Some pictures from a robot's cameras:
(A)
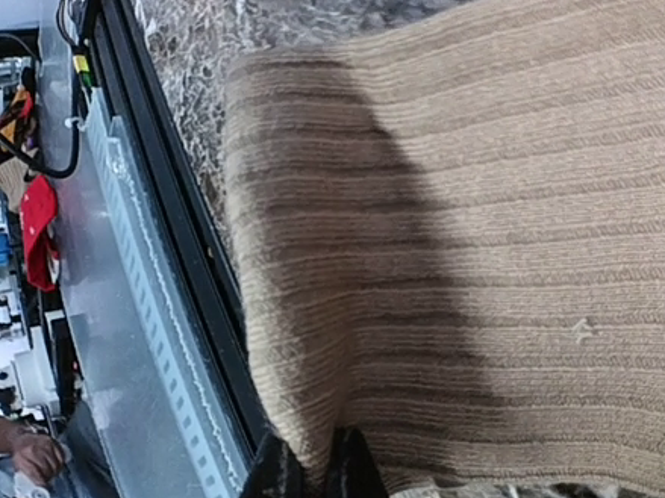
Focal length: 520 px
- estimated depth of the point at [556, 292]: 3 inches
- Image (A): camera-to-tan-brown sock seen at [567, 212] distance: 3 inches
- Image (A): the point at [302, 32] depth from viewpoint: 6 inches
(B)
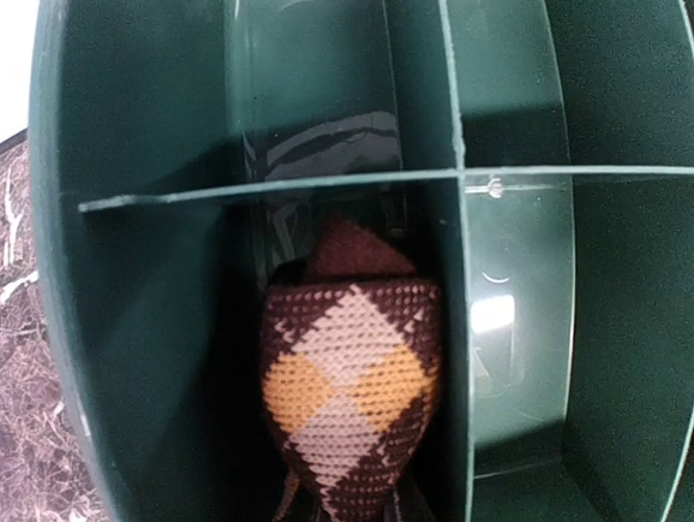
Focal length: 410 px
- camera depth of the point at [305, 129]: 5 inches
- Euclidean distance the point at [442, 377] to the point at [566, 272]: 3 inches
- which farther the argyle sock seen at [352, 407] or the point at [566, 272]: the point at [566, 272]
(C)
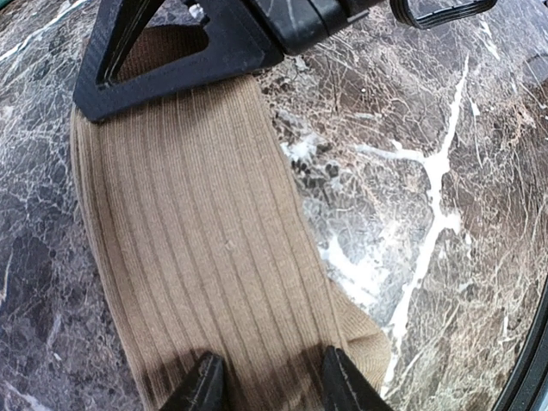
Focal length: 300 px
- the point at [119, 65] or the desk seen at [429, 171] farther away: the desk seen at [429, 171]
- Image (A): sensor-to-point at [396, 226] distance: 4 inches
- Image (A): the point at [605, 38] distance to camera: 3 inches
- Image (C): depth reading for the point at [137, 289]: 4 inches
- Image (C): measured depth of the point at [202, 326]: 4 inches
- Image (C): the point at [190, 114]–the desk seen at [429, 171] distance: 4 inches
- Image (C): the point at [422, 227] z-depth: 5 inches
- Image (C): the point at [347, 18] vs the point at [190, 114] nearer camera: the point at [347, 18]
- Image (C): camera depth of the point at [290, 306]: 4 inches
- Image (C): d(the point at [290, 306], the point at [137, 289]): 2 inches
